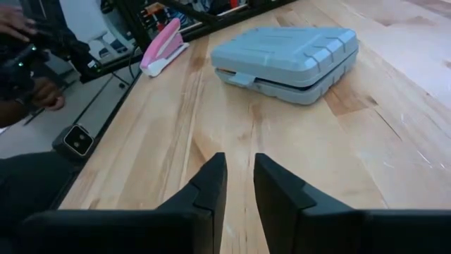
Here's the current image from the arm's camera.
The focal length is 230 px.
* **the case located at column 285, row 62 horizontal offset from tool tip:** 6.0 cm right
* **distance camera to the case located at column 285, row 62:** 27.1 cm
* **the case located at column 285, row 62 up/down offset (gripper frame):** 3.1 cm up
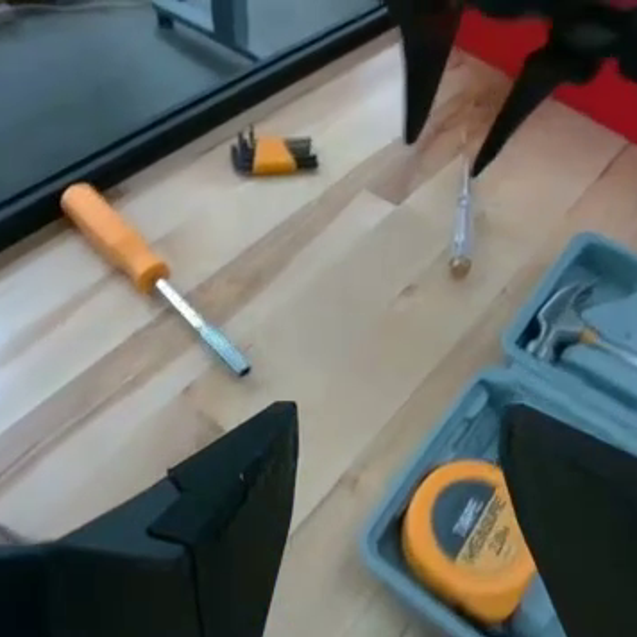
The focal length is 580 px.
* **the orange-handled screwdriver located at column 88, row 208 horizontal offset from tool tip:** 17.2 cm left
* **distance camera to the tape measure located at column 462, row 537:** 24.0 cm
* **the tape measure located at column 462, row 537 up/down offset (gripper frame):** 10.9 cm down
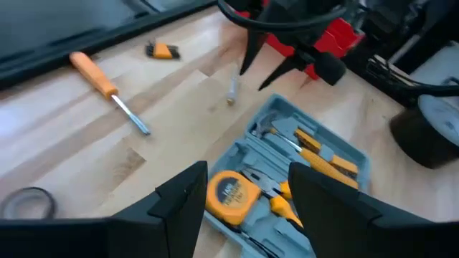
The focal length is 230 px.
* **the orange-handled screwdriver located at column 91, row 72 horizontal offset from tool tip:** 21.2 cm left
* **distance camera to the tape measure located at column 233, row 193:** 28.2 cm
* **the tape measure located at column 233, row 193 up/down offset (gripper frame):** 11.2 cm down
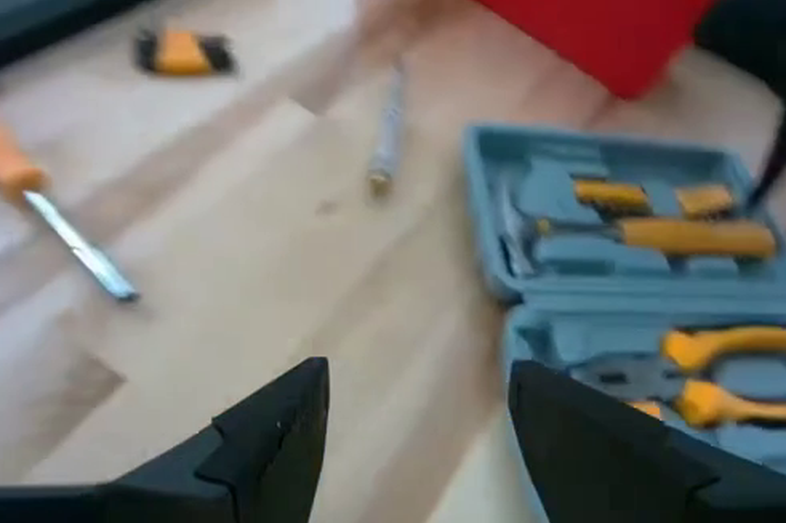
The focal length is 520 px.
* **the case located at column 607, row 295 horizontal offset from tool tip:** 10.9 cm right
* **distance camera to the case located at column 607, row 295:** 27.5 cm
